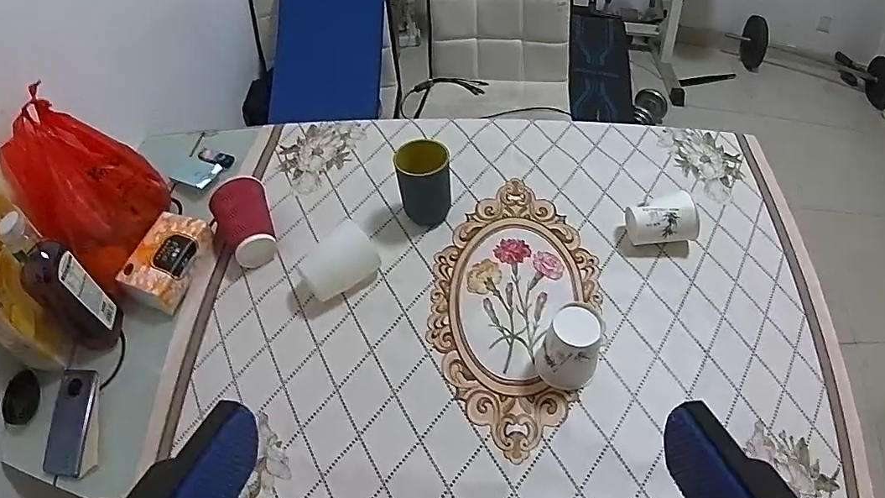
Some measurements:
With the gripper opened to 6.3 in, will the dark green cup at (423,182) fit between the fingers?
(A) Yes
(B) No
A
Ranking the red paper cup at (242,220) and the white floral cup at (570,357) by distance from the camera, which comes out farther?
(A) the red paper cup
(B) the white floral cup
A
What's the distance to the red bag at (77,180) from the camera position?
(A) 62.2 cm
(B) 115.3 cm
A
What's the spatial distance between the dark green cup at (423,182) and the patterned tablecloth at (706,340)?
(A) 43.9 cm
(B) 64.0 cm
A
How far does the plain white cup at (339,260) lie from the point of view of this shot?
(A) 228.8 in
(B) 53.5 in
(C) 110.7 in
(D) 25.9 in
D
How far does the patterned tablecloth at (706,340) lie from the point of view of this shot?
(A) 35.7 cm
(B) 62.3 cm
B
